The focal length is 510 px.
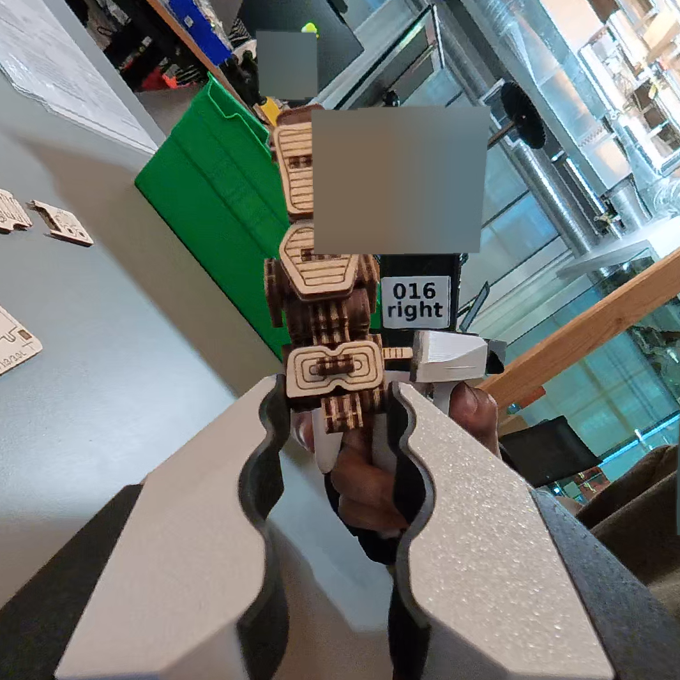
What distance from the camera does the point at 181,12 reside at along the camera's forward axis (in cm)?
283.4

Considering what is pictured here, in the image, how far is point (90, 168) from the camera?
0.396 meters

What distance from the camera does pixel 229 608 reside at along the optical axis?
66 mm

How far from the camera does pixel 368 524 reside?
25.8cm

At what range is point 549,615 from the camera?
0.212ft

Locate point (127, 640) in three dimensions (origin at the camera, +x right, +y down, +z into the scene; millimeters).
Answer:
(-28, 39, 61)

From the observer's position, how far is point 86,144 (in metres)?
0.422

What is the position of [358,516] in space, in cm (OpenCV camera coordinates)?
(1.0, 9.5, 25.8)

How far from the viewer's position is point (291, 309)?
0.135 meters

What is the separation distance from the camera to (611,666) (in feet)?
0.188

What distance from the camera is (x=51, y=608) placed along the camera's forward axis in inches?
2.60

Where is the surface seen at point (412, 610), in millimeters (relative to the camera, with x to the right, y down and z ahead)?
(10, 39, 67)
